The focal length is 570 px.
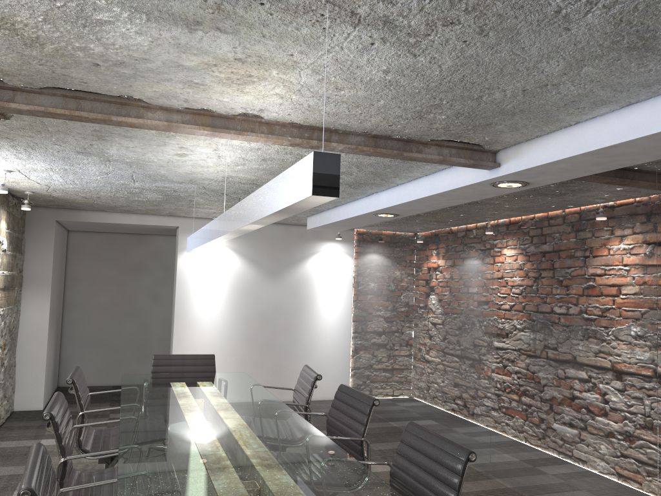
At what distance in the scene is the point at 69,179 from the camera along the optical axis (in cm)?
439

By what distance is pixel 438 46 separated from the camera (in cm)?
176

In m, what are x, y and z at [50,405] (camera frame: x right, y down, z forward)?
(-1.24, 0.70, 2.52)

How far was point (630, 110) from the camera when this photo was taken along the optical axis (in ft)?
7.34

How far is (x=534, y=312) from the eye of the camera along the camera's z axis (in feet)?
13.2

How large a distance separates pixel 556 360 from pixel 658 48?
2.52m

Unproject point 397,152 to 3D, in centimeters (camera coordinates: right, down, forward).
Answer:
(33, -47, 281)

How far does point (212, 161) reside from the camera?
354 centimetres

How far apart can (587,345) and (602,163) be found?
4.59 feet

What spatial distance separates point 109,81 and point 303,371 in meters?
2.50

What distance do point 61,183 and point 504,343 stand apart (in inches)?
145

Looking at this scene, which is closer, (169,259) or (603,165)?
(603,165)

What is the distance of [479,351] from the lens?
463cm

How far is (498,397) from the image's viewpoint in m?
4.36

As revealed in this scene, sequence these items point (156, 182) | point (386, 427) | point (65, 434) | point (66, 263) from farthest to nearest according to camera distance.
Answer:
point (66, 263), point (386, 427), point (156, 182), point (65, 434)

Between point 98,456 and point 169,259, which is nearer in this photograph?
point 98,456

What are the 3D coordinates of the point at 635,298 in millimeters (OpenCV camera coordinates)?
(1725, 283, 3238)

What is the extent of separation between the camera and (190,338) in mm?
6578

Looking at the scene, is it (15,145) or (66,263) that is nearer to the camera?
(15,145)

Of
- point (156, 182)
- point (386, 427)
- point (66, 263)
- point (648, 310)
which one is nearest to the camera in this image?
point (648, 310)

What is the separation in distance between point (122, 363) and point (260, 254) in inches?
98.1

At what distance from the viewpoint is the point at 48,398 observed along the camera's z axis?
642 centimetres

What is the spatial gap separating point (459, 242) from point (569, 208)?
1.32 meters
